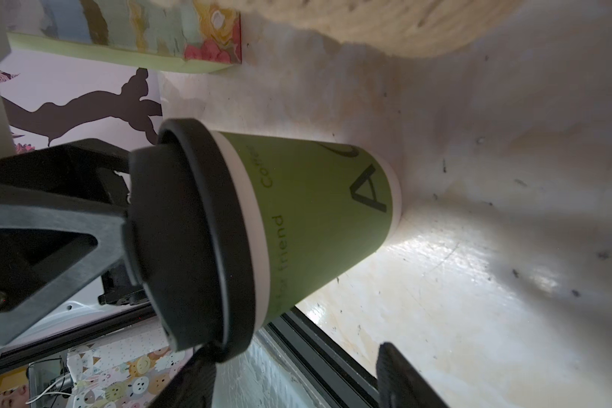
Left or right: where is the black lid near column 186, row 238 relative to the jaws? left
